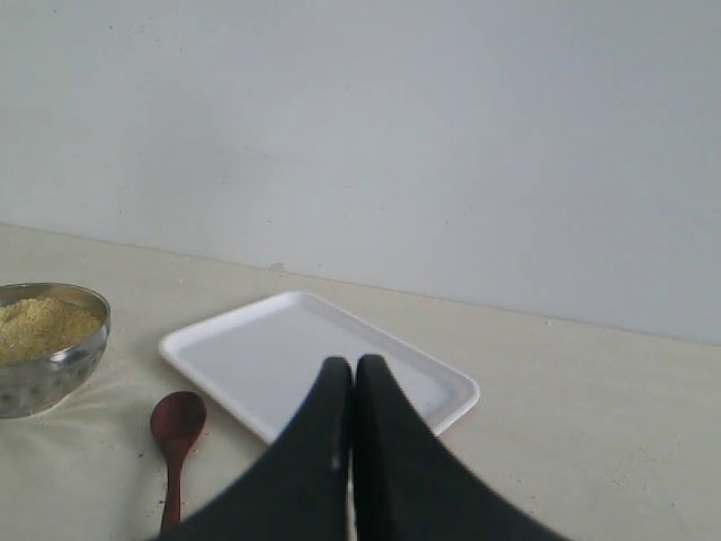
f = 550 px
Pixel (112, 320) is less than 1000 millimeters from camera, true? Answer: yes
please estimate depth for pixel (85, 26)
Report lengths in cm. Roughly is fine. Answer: 65 centimeters
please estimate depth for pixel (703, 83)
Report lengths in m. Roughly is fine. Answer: 0.55 meters
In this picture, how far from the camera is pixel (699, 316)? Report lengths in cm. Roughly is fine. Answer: 64 centimeters
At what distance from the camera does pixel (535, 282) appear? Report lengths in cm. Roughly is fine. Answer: 67 centimeters
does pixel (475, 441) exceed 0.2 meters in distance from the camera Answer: yes
